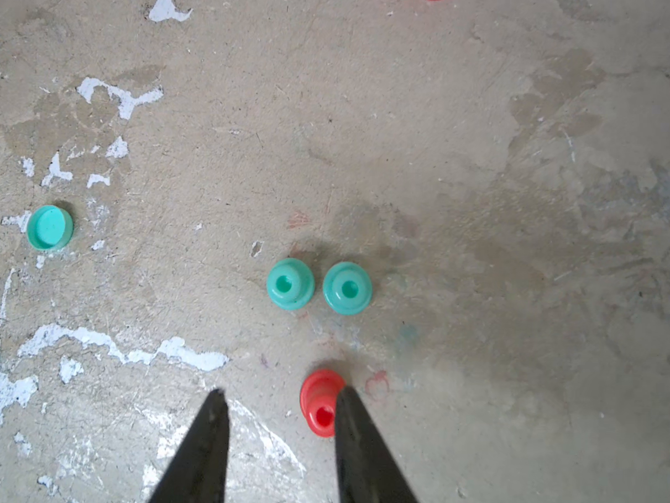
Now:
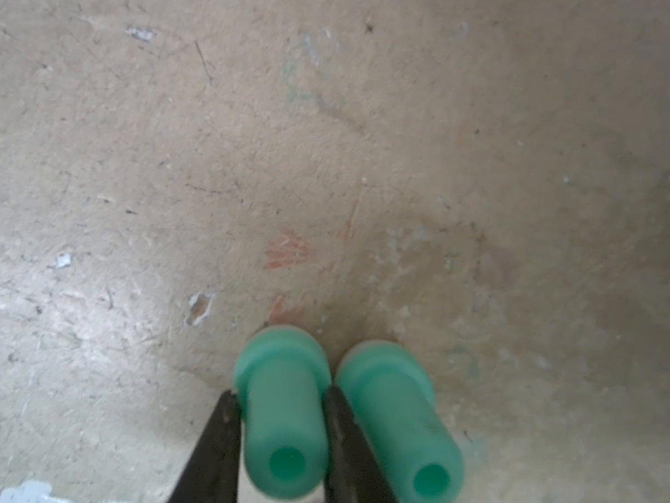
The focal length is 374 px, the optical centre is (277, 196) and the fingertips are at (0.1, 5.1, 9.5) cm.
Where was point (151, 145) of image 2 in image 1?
[237, 175]
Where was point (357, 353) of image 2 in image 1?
[332, 266]
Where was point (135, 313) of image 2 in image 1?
[228, 250]
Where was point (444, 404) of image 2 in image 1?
[388, 304]
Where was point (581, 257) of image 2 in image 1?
[457, 219]
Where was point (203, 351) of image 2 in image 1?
[258, 270]
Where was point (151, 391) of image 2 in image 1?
[233, 290]
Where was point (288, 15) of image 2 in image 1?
[294, 119]
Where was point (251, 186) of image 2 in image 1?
[280, 190]
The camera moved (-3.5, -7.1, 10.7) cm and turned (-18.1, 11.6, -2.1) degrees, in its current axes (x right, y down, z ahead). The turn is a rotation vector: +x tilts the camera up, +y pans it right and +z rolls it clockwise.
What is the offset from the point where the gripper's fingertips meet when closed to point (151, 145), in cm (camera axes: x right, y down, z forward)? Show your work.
Same point in image 1: (237, 175)
Lens distortion: small
Corrected for the turn = (237, 175) rotated by (18.1, -11.6, 2.1) degrees = (154, 42)
Shift in y = 42 − 145 = -103 px
Pixels from centre = 42 − 196 = -154 px
Depth = (focal length × move down − pixels from centre × move ahead) ÷ shift = (374 × (-7.1) − (-154) × 10.7) ÷ (-103) = (-2655.4 − (-1647.8)) ÷ (-103) = -1007.6 ÷ (-103) = 9.8 cm
Right of the camera = (x − centre x) × depth ÷ focal length = (151 − 277) × 9.8 ÷ 374 = -3.3 cm
Down from the camera = (y − centre y) × depth ÷ focal length = (145 − 196) × 9.8 ÷ 374 = -1.3 cm
From the fingertips = (right, down, depth) − fingertips = (-3.3, -1.3, 9.8) − (0.1, 5.1, 9.5) = (-3.4, -6.4, 0.3) cm
Between the fingers? no
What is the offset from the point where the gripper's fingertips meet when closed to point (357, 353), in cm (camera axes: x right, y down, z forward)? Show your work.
Same point in image 1: (332, 266)
Lens distortion: small
Corrected for the turn = (332, 266) rotated by (18.1, -11.6, 2.1) degrees = (255, 147)
Shift in y = 147 − 353 = -206 px
Pixels from centre = 147 − 196 = -49 px
Depth = (focal length × move down − pixels from centre × move ahead) ÷ shift = (374 × (-7.1) − (-49) × 10.7) ÷ (-206) = (-2655.4 − (-524.3)) ÷ (-206) = -2131.1 ÷ (-206) = 10.3 cm
Right of the camera ≈ 2.2 cm
Down from the camera ≈ 4.1 cm
From the fingertips = (right, down, depth) − fingertips = (2.2, 4.1, 10.3) − (0.1, 5.1, 9.5) = (2.1, -1.0, 0.8) cm
Between the fingers? maybe
